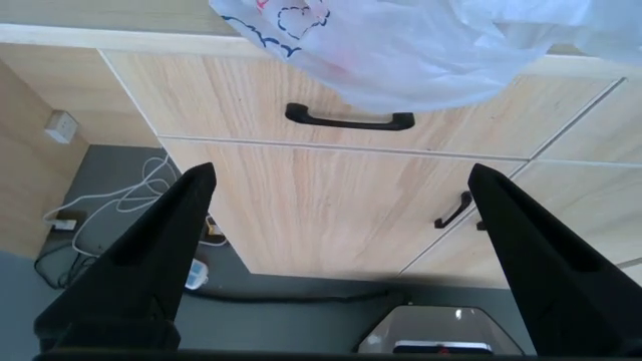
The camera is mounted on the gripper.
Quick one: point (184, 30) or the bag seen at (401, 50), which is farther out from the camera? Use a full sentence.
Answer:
Between point (184, 30) and the bag seen at (401, 50), the one that lies farther from the camera is point (184, 30).
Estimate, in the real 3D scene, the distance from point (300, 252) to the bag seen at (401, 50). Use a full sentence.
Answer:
A straight line from point (300, 252) to the bag seen at (401, 50) would be 25.1 inches long.
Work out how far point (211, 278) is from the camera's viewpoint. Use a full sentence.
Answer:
Seen from the camera, point (211, 278) lies at a depth of 41.0 inches.
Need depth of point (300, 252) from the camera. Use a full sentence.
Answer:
From the viewpoint of this photo, point (300, 252) is 31.1 inches away.
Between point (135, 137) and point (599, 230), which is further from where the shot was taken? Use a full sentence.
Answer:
Between point (599, 230) and point (135, 137), the greater distance from the camera belongs to point (135, 137).
